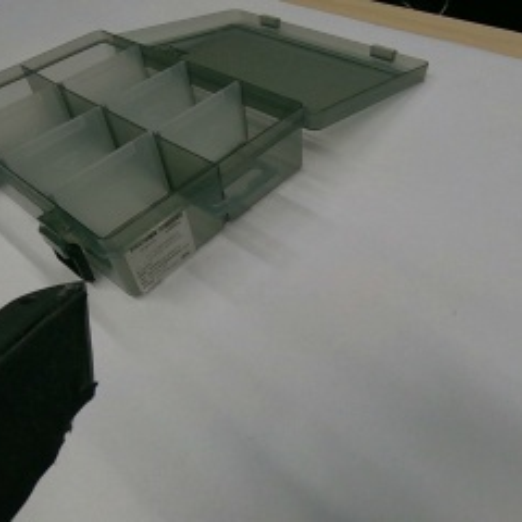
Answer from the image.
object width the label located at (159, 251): 3.5 centimetres
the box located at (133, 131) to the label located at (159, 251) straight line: 8.2 centimetres
